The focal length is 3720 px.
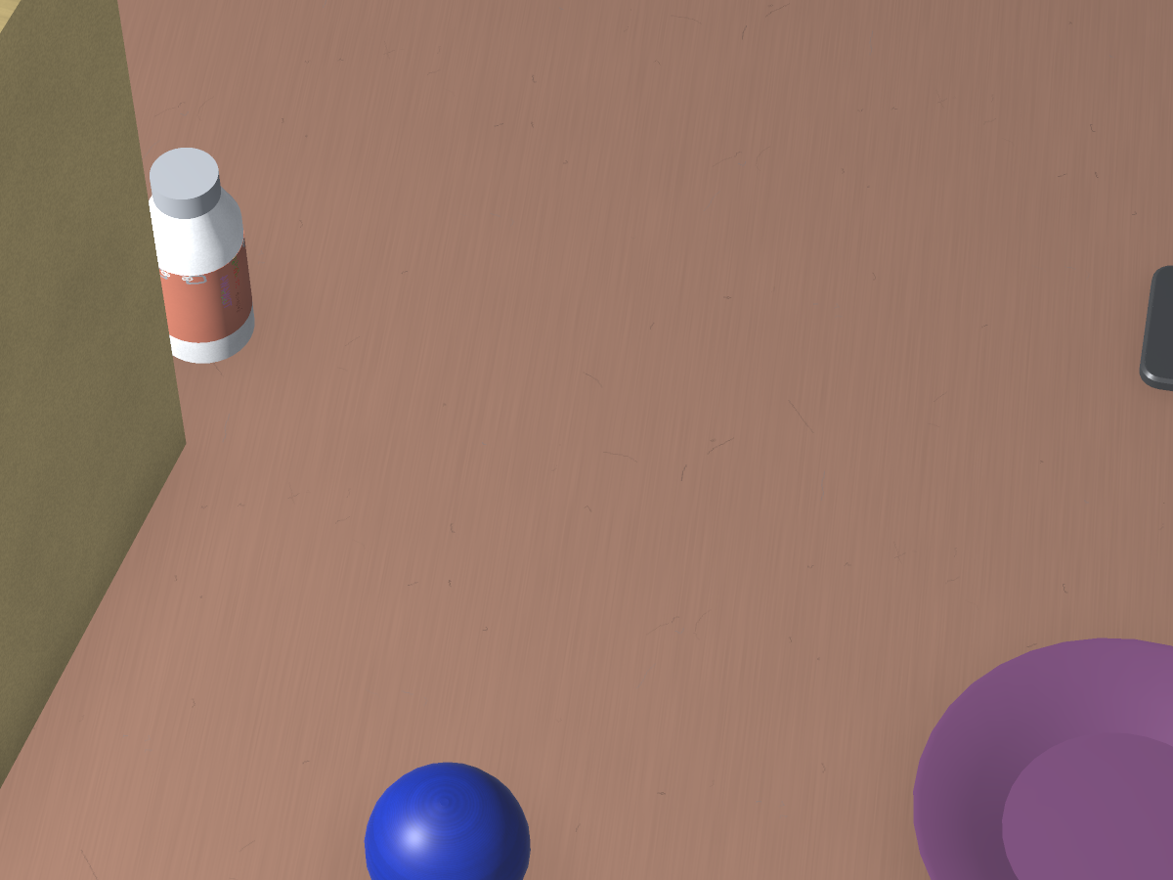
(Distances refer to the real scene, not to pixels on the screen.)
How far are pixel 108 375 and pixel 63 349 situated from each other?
0.061 metres

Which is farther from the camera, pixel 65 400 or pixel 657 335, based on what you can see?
pixel 657 335

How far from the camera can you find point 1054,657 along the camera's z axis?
61.63 inches

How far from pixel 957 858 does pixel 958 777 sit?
0.039 metres

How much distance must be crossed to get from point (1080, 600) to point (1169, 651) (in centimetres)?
5.4

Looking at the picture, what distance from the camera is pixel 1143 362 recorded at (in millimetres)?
1673

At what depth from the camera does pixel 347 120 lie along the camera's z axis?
1.775 metres

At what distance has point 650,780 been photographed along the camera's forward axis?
1.552 meters

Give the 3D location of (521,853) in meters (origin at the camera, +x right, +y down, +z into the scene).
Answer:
(-0.026, 0.164, 1.480)

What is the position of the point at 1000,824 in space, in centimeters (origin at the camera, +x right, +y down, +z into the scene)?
(17.0, 15.8, 153.2)

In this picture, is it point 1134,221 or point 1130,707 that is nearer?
point 1130,707

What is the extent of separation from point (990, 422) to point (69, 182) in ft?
1.480

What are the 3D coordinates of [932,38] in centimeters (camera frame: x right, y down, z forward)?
(16.7, -19.4, 180.4)

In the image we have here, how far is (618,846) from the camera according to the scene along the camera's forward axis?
1.533 metres

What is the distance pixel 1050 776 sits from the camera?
5.074 ft

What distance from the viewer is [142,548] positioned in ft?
5.332

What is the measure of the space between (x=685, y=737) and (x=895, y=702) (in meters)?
0.091

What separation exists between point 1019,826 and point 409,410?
339mm

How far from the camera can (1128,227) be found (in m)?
1.731

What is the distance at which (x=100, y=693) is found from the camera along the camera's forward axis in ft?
5.183

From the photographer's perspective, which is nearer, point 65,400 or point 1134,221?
point 65,400
